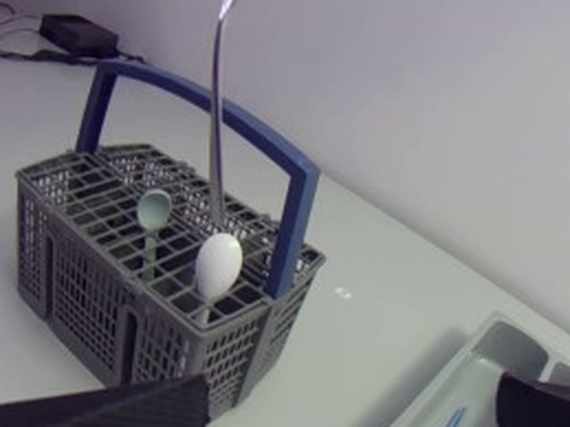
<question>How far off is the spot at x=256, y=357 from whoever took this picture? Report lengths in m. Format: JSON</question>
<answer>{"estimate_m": 0.346}</answer>
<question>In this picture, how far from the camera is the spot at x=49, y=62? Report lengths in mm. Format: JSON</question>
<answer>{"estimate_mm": 993}</answer>
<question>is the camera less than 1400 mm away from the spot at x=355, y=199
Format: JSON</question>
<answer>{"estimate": true}</answer>
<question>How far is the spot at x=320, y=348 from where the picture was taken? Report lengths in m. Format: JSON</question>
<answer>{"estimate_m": 0.473}</answer>
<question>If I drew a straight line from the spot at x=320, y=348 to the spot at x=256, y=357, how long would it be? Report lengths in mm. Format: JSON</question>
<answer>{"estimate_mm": 142}</answer>
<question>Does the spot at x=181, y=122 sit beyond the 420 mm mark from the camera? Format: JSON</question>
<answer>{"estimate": true}</answer>
